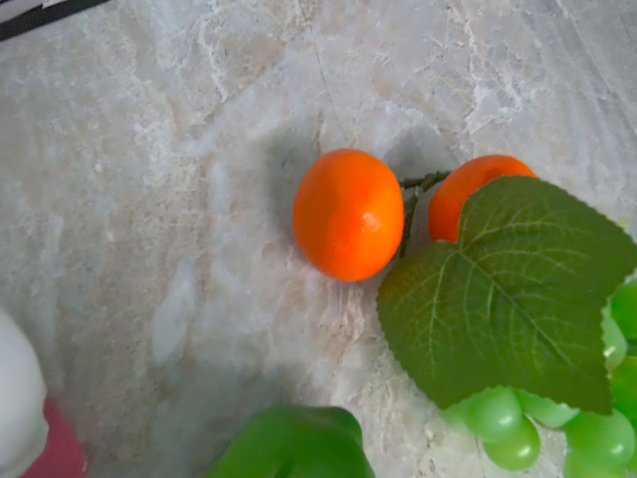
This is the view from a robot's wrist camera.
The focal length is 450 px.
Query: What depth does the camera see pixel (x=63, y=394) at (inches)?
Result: 5.8 in.
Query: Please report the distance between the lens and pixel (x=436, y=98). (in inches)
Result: 9.0 in.
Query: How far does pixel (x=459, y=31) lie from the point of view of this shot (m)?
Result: 0.248 m.
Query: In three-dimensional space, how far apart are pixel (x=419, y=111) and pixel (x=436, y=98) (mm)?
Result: 12 mm.
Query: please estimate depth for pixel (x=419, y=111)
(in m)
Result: 0.223 m.
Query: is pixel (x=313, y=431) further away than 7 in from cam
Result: No.
